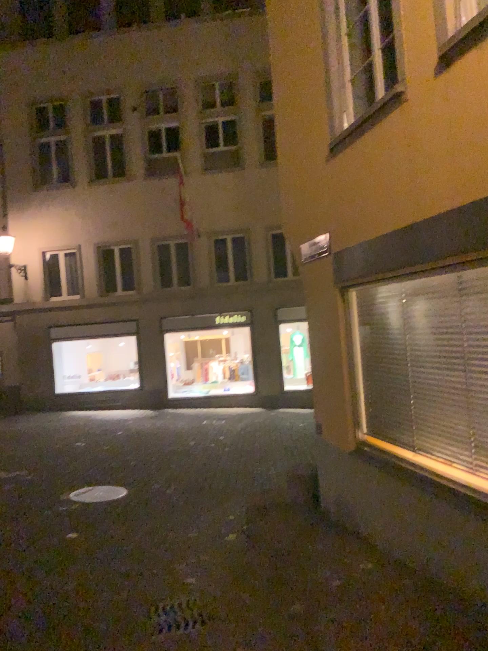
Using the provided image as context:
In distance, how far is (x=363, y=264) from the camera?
172 inches

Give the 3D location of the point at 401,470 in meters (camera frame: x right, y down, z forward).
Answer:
(1.22, 1.17, 4.16)

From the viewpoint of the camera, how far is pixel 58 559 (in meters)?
4.69

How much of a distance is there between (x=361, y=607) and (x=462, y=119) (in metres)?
3.07

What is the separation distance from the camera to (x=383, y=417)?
462 centimetres

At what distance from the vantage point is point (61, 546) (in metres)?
4.97

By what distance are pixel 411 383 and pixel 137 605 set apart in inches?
101

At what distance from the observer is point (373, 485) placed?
432 centimetres

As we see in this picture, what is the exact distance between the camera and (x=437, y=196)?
11.0 feet

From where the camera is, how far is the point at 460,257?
316 centimetres

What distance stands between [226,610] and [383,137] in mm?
3468

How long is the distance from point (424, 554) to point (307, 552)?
3.57ft

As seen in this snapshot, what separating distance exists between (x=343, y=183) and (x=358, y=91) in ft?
2.47

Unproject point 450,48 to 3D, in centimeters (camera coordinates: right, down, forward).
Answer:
(119, -155, 310)

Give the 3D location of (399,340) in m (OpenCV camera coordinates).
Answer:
(1.23, 0.18, 4.25)

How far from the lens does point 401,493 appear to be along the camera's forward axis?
3.99 m

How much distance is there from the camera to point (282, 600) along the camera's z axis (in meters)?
3.70
